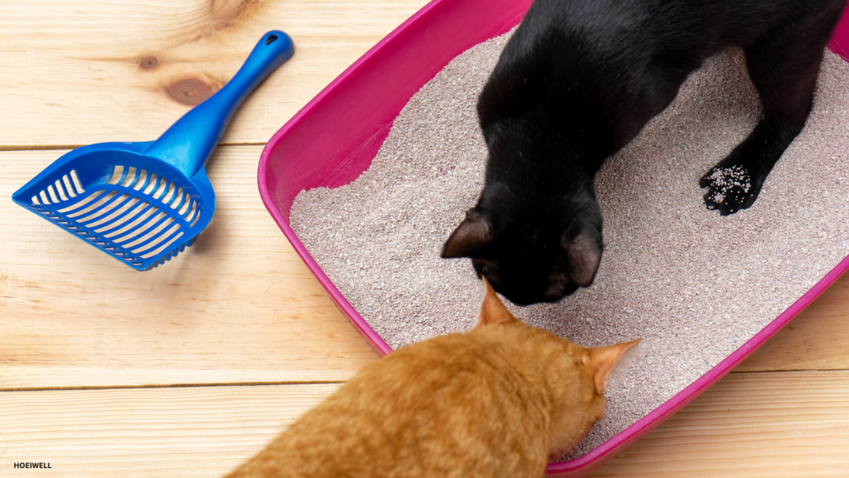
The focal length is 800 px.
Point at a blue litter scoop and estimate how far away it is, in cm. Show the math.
Location: (149, 176)
Edge pixels: (70, 232), (292, 54)
Size in pixels = sqrt((292 - 70)^2 + (232 - 54)^2) = 285 px
True size ≈ 23.5 cm
Distance = focal length * true size / size in pixels = 800 * 23.5 / 285 = 66.0 cm
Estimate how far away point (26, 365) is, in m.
0.64
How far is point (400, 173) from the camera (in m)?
0.69
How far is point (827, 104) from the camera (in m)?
0.69
